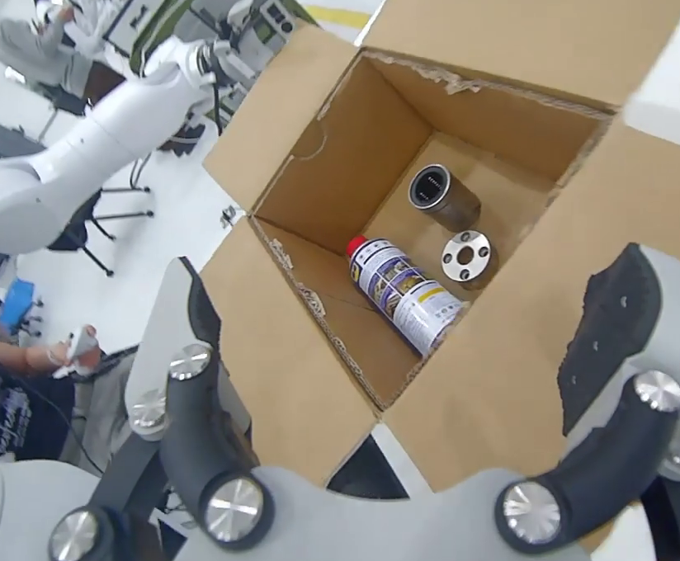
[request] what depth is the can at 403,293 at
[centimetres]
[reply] The depth is 39.2 centimeters.
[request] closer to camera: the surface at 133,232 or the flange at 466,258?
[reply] The flange at 466,258 is nearer the lens.
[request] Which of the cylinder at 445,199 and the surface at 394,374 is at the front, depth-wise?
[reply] The closer one is the surface at 394,374.
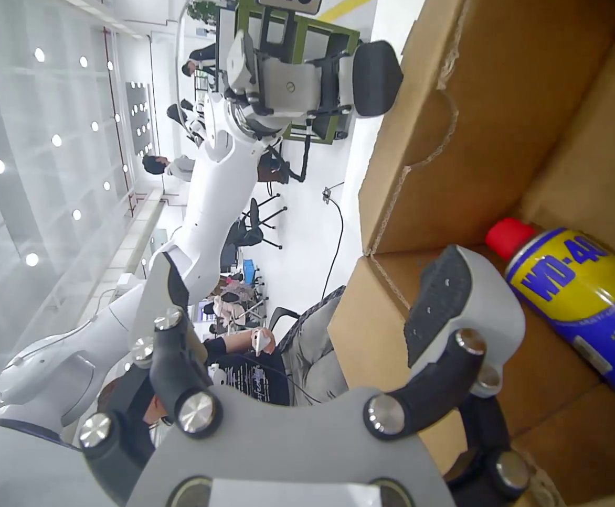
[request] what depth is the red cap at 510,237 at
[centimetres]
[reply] The depth is 21.0 centimeters.
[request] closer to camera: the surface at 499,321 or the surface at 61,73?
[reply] The surface at 499,321 is nearer the lens.
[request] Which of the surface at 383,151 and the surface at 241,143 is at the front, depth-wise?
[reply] The closer one is the surface at 383,151.
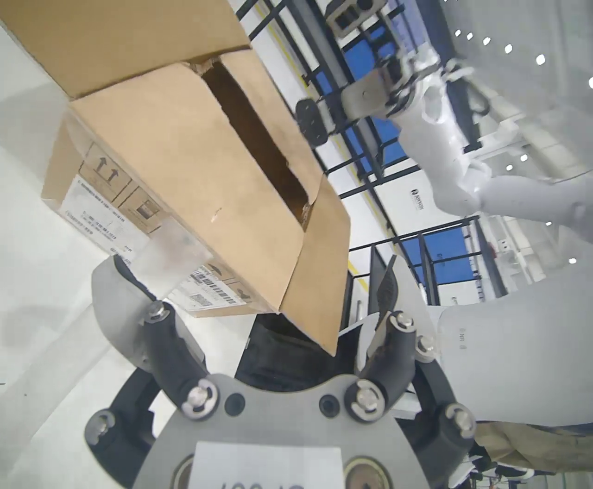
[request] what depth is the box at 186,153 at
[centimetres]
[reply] The depth is 18.2 centimeters.
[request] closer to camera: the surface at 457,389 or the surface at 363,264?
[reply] The surface at 457,389 is nearer the lens.
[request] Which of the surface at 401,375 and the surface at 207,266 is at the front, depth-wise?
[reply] The closer one is the surface at 401,375.
